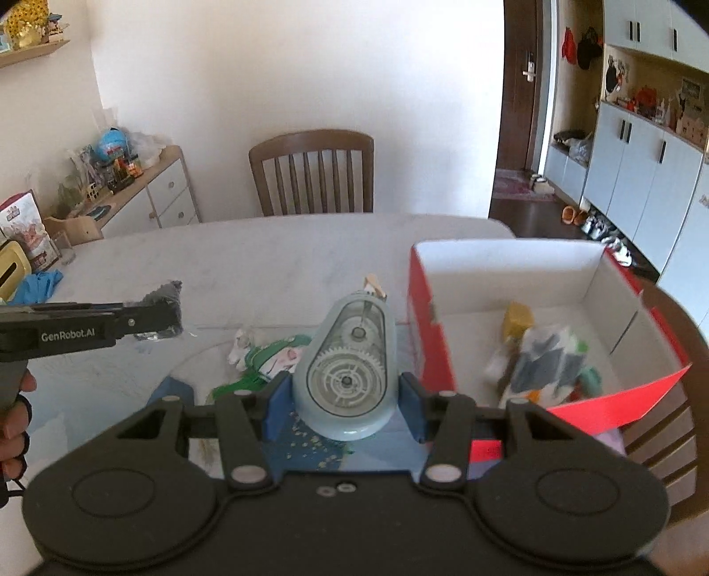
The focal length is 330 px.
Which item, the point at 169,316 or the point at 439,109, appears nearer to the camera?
the point at 169,316

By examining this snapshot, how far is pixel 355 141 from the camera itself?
3.481 ft

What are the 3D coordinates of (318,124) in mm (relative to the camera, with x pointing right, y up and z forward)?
(-110, 665, 1104)

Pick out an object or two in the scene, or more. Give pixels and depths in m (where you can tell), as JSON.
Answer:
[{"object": "red cardboard box", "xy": [428, 337]}, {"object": "blue mat", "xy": [177, 392]}, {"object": "blue cloth", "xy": [40, 284]}, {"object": "packet", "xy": [166, 295], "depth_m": 0.211}, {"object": "tassel", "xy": [270, 359], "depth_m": 0.329}, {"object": "wooden chair", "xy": [313, 175], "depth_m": 1.190}]

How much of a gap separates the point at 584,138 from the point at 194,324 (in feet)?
10.167

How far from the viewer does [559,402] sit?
236mm

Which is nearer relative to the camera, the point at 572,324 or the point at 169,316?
the point at 169,316

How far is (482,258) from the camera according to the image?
1.191 feet

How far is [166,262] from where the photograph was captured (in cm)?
56.2

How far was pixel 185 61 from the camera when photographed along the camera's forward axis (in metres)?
0.878

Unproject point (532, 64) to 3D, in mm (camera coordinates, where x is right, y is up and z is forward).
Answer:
(1601, 2068, 1962)

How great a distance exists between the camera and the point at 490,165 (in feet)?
3.918

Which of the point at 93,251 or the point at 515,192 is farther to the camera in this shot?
the point at 515,192

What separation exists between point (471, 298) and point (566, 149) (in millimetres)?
2735

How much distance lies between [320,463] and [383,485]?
0.861 feet

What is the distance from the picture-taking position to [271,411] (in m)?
0.103

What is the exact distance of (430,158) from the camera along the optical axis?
1.193 metres

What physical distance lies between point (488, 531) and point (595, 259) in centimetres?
45.3
